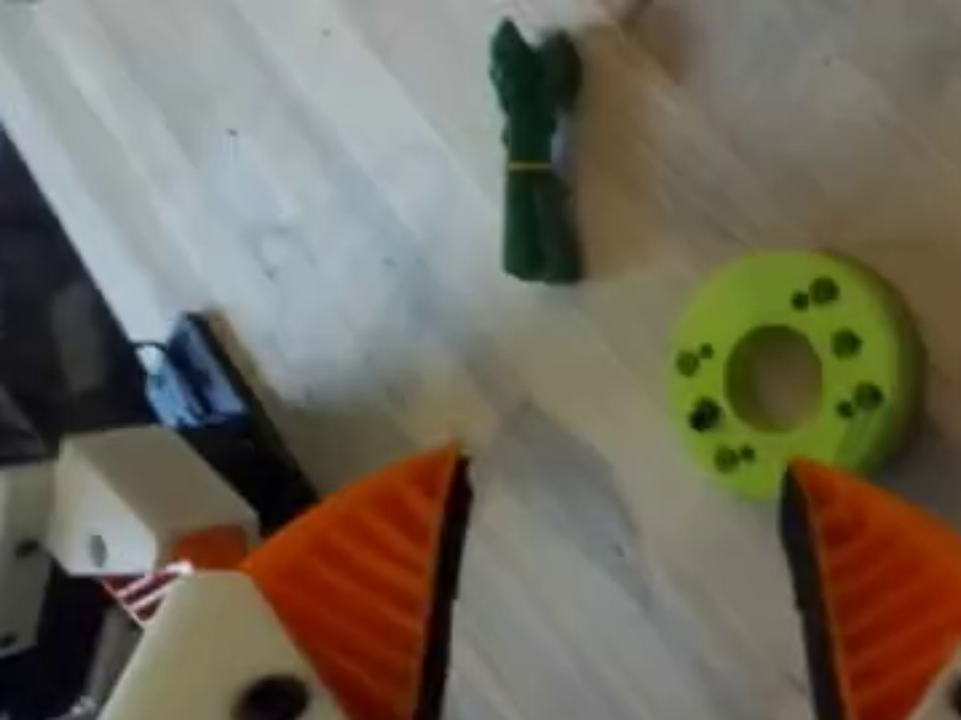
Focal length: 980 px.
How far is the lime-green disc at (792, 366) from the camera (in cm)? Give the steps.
Real span ≈ 8.8 cm
Edges: (670, 402), (914, 332)
Span in pixels = √((914 - 670)² + (402 - 332)²) = 254 px
Distance from the camera = focal length × real span / span in pixels = 980 × 8.8 / 254 = 34.0 cm
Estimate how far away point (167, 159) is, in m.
0.57
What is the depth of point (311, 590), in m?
0.17
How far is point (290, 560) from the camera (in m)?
0.17
